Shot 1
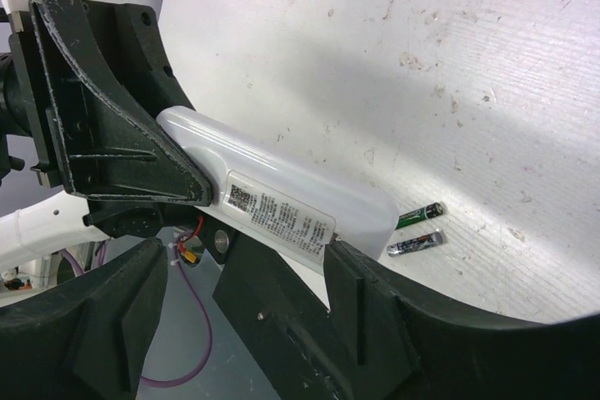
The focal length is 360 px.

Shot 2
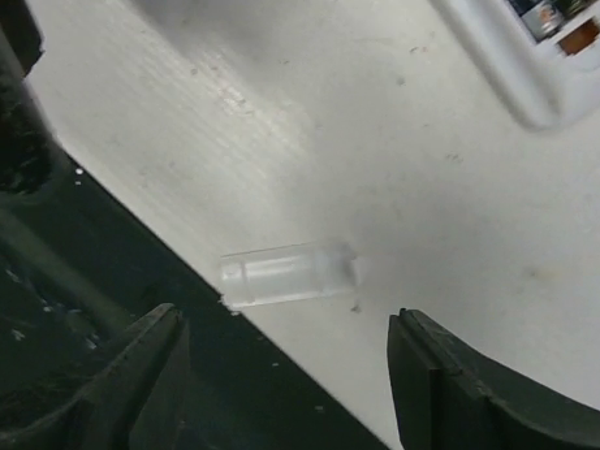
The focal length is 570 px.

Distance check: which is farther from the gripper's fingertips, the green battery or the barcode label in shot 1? the green battery
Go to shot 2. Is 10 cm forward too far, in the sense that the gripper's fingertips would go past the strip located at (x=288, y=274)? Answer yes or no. yes
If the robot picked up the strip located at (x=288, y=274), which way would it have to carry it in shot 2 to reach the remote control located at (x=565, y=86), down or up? up
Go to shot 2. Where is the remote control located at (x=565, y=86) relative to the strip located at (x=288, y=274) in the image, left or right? right
